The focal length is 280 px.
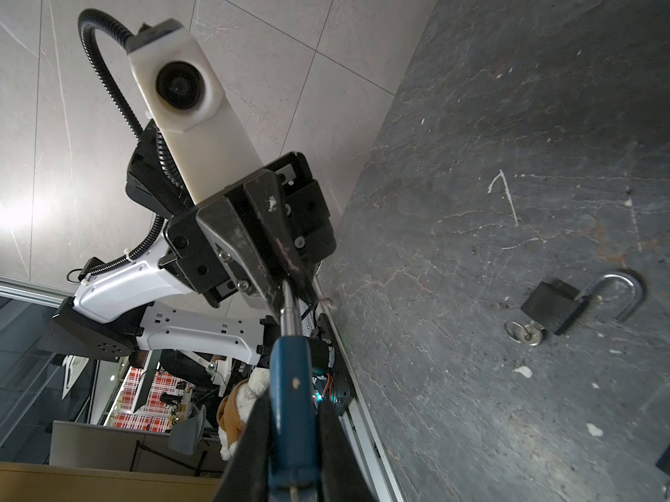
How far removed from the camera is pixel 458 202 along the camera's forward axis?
0.38 meters

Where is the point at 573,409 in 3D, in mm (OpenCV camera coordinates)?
(170, 108, 232)

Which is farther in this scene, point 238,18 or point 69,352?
point 238,18

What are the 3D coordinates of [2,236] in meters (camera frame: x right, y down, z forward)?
(-0.780, -0.032, 0.549)

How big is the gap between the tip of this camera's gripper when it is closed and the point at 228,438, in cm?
80.1

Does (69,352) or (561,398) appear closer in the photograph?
(561,398)

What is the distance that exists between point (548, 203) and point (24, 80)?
871 mm

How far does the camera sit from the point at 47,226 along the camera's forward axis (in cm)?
57.1

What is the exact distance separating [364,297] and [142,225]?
21.96 inches

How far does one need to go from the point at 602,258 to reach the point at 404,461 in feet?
0.89

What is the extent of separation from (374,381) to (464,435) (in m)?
0.15

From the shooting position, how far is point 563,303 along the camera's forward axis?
0.25 metres

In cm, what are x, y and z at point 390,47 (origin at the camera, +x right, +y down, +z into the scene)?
(11.9, -42.8, 65.5)

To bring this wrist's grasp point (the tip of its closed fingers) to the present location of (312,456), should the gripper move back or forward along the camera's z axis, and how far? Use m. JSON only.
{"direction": "back", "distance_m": 0.024}

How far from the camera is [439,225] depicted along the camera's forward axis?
15.74 inches

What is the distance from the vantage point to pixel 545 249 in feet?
0.92

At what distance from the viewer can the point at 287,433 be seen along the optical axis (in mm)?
70

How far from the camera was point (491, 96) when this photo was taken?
0.38m

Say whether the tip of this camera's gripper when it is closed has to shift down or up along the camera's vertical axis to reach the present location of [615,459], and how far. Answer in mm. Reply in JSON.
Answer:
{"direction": "down", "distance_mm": 74}

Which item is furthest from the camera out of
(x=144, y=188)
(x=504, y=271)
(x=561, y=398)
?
(x=504, y=271)

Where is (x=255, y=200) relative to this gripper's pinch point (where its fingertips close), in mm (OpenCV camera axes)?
(-27, -75, 49)

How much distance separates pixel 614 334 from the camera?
0.743 feet

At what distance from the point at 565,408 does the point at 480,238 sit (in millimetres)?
159

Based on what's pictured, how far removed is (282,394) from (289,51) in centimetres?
68.7

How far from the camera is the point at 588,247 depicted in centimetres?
25.4

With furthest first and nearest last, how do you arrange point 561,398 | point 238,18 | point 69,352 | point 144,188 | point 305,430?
point 238,18 → point 69,352 → point 561,398 → point 144,188 → point 305,430

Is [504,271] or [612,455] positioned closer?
[612,455]
